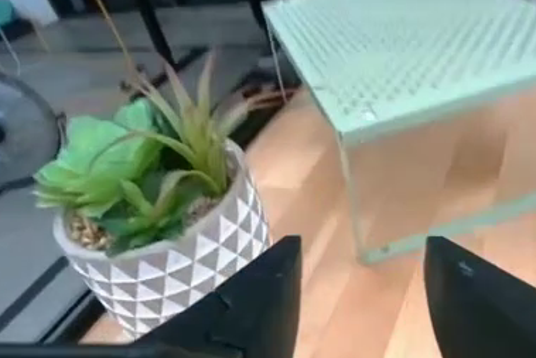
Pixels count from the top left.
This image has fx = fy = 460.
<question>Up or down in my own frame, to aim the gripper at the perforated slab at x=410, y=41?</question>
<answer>Up.</answer>
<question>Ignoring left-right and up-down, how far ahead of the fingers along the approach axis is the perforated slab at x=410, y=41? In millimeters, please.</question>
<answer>Around 306 mm.</answer>
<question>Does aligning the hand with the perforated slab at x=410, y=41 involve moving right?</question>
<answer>Yes.</answer>
